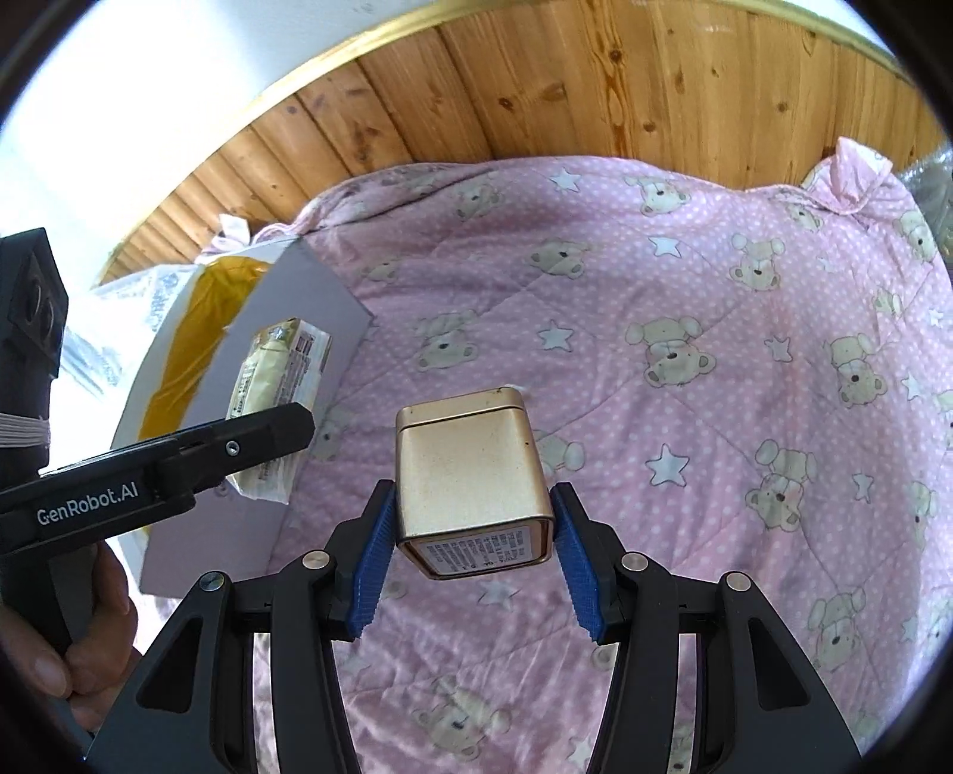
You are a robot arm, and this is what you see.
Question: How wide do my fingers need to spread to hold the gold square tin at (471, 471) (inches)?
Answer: 1.8 inches.

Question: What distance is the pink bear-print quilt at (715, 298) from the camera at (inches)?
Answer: 9.1 inches.

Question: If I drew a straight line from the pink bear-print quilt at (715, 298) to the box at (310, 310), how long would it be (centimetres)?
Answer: 32.4 centimetres.

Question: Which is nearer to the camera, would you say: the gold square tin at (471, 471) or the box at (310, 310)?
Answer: The gold square tin.

